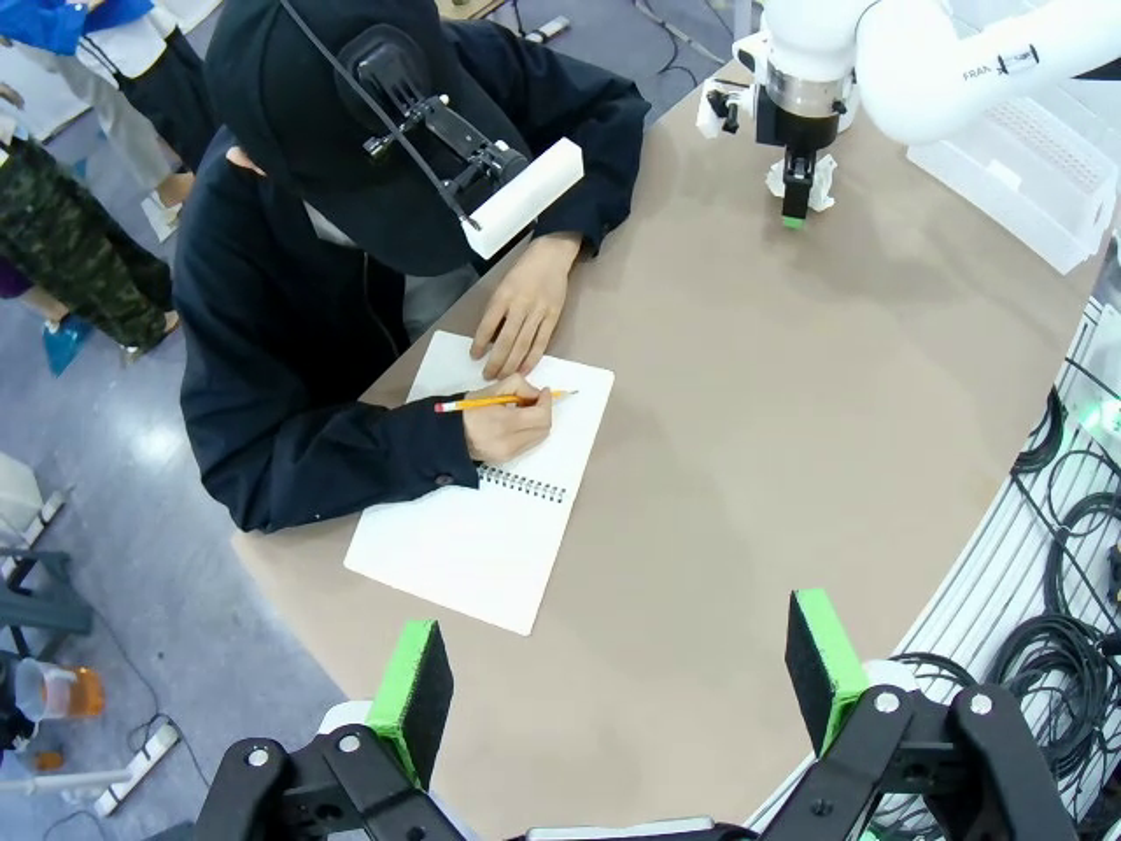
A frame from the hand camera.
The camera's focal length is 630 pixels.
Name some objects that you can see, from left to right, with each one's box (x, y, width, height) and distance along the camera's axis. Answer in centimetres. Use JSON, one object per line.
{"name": "gray plastic stool", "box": [0, 548, 93, 113], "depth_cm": 143.3}
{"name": "white power strip", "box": [95, 724, 85, 94], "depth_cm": 140.6}
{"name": "white spiral notebook", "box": [345, 331, 270, 305], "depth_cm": 61.3}
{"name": "white power strip", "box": [524, 16, 47, 28], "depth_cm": 201.9}
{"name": "crumpled white tissue", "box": [765, 154, 72, 58], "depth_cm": 65.2}
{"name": "coiled black cable", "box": [890, 652, 87, 37], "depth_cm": 62.6}
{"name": "white plastic basket", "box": [907, 100, 210, 173], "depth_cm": 65.4}
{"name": "coiled black cable", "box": [986, 613, 128, 167], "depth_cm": 59.4}
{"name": "coiled black cable", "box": [1012, 387, 55, 88], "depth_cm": 67.6}
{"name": "coiled black cable", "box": [1044, 491, 77, 126], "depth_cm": 64.3}

